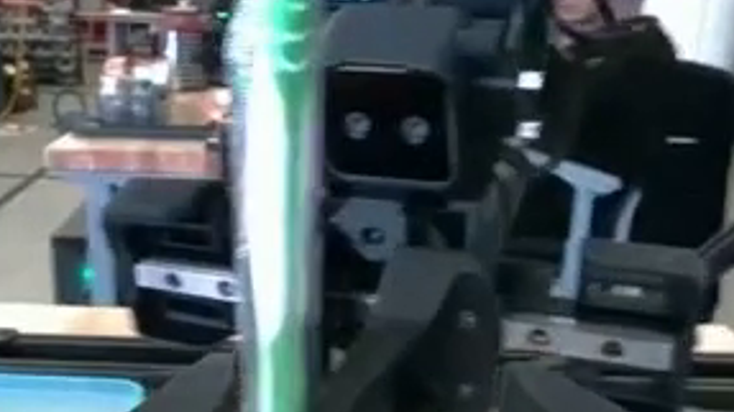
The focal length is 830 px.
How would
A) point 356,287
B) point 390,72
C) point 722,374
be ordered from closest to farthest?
point 390,72 → point 356,287 → point 722,374

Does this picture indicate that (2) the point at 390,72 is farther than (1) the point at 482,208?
No

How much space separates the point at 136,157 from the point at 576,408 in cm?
165.2

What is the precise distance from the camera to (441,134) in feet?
0.818

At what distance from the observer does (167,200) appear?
270 mm

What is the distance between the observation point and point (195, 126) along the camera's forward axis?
1.862m

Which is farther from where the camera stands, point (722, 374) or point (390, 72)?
point (722, 374)

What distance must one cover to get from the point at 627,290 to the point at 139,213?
153 mm

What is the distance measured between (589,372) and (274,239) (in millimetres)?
127

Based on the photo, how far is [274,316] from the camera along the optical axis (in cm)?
17.9

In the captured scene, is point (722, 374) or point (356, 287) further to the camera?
point (722, 374)

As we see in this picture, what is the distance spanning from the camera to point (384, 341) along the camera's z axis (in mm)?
219

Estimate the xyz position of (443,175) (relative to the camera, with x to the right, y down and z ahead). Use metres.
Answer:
(0.023, -0.009, 0.257)

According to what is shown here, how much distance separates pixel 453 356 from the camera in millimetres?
238

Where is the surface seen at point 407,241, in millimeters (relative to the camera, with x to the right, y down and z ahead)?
(12, 12, 261)

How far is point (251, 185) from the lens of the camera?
0.170 metres

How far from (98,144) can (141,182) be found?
150.1 cm

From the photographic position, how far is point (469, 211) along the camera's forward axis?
10.20 inches

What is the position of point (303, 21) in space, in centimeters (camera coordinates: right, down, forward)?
(-1.2, -3.4, 15.8)

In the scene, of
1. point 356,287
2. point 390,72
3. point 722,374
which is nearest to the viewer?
point 390,72

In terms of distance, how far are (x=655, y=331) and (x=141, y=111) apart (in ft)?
5.875

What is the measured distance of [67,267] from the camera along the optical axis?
2.179m

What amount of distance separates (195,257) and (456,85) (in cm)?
10.7
